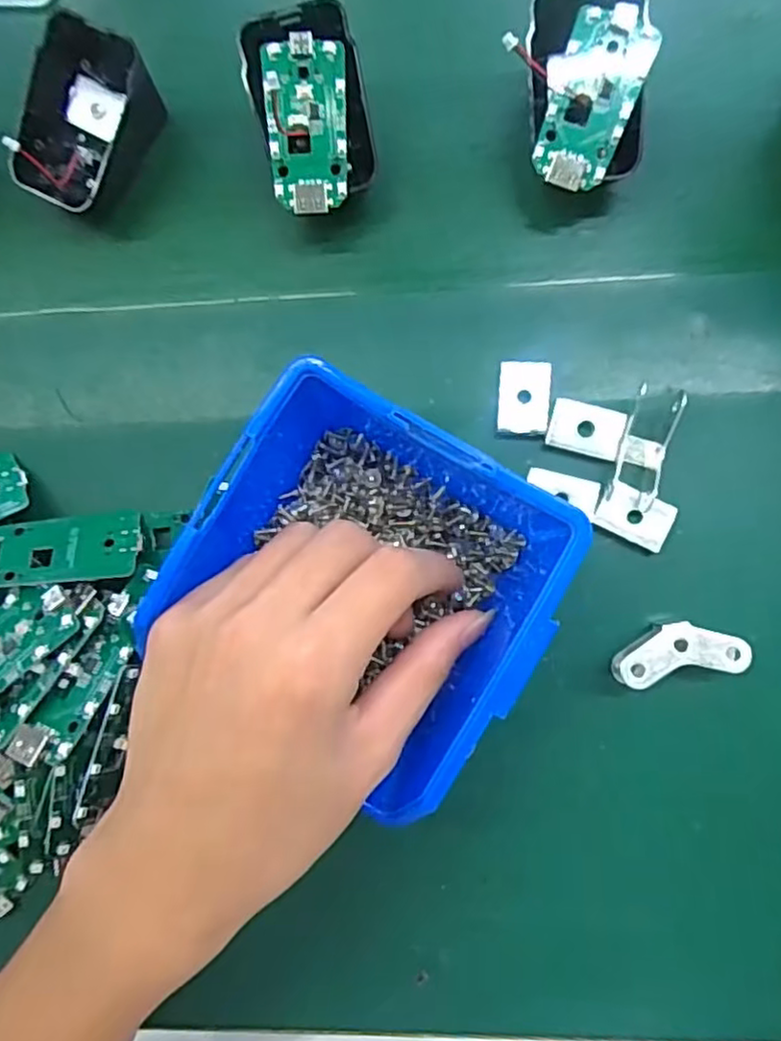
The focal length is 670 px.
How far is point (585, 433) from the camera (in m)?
0.263
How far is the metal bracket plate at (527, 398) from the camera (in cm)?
26.7
